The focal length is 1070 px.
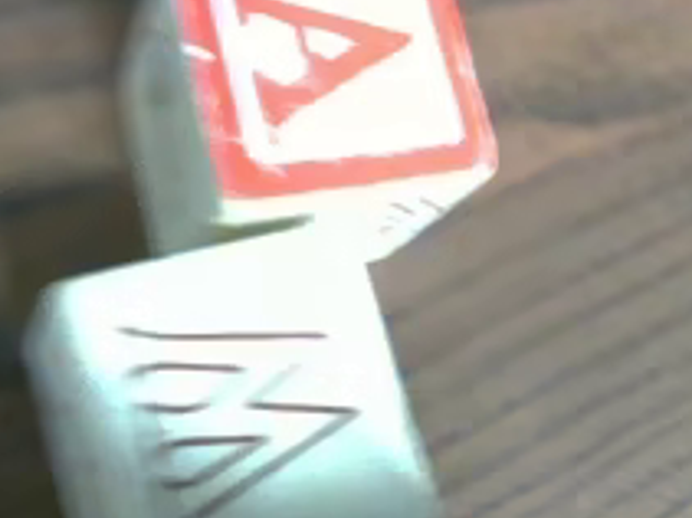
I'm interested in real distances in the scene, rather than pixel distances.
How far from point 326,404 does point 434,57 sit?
1.56 inches

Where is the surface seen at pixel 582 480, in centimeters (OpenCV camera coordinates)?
(3.0, 2.9, 14.3)

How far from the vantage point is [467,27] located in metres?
0.159

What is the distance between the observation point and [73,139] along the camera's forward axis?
132 millimetres

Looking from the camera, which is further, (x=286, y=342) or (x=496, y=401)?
(x=496, y=401)

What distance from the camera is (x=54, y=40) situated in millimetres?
135

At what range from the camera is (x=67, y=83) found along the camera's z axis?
0.438 ft

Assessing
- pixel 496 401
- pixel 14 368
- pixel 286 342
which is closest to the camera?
pixel 286 342

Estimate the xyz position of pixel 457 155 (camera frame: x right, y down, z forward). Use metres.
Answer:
(0.011, -0.010, 0.114)

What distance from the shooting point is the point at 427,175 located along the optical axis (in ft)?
0.367

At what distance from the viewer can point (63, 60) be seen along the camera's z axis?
13.5cm

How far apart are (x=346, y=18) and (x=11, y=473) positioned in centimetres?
6.2

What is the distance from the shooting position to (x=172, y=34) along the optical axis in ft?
0.364

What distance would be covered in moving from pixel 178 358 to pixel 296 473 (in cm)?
1.5

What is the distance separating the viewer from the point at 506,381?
144 millimetres

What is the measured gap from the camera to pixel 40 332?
111mm

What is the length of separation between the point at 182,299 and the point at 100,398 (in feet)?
0.039

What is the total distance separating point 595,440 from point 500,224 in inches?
1.23

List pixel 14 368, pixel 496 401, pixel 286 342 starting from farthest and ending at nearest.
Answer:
pixel 496 401, pixel 14 368, pixel 286 342

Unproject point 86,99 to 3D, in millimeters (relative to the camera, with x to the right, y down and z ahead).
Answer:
(-33, -20, 134)
